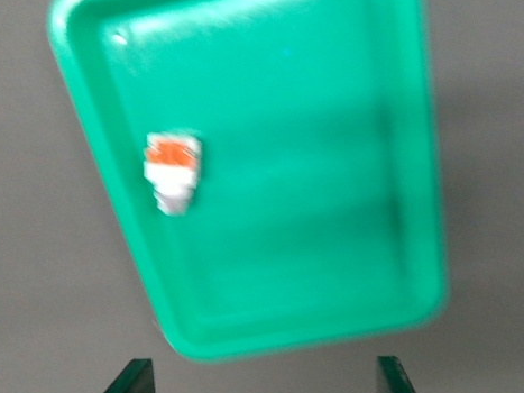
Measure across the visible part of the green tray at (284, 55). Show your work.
True size ~ 26.5 cm
Opposite edges: (100, 169), (432, 127)
Apparent size = sqrt((432 - 100)**2 + (169 - 127)**2) = 335 px
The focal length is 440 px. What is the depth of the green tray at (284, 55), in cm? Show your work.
Depth = focal length * true size / apparent size = 440 * 26.5 / 335 = 34.8 cm
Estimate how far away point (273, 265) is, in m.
0.412
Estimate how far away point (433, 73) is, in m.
0.347
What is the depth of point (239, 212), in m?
0.390
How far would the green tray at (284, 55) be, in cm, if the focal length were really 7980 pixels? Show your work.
Depth = focal length * true size / apparent size = 7980 * 26.5 / 335 = 631.3 cm
